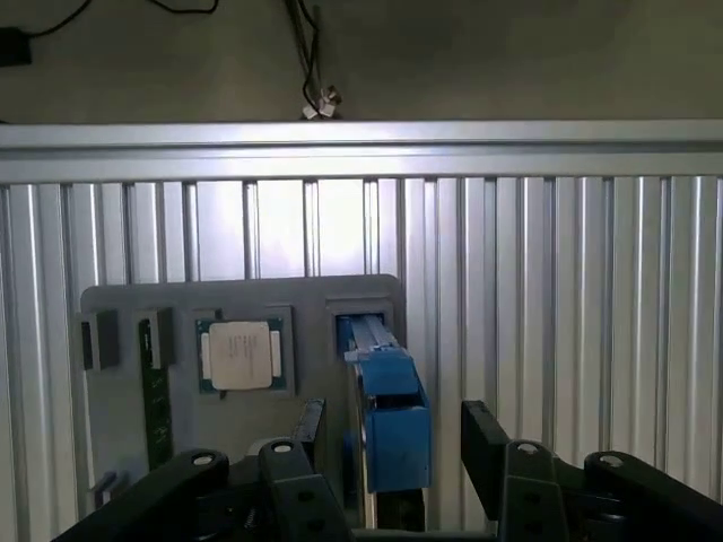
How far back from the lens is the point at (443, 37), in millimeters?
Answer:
Somewhere near 1096 mm.
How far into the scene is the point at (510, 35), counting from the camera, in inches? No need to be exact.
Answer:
The camera is 43 in from the point at (510, 35).
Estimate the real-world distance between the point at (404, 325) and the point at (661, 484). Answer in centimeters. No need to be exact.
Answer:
That's roughly 21 cm.
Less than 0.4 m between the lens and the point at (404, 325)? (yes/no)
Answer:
yes
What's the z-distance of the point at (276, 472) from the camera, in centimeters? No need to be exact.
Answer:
Roughly 9 cm.
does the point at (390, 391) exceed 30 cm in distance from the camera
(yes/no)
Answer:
no
